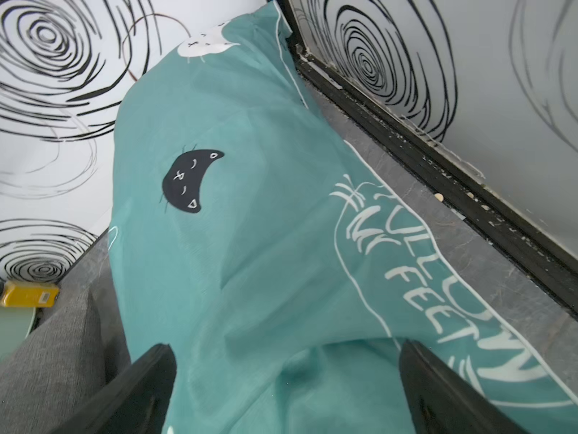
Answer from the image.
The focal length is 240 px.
(1) camera to point (425, 197) distance pls
Solution: Estimated at 29.6 centimeters.
(2) Find the difference in distance from the camera, point (472, 208) versus point (521, 60).
Solution: Close to 12.1 centimeters.
(3) How far is it from point (425, 197) over to point (187, 138)?
Solution: Somewhere around 28.2 centimeters.
(4) Give me the range from the camera to point (187, 138).
Solution: About 25.9 centimeters from the camera.
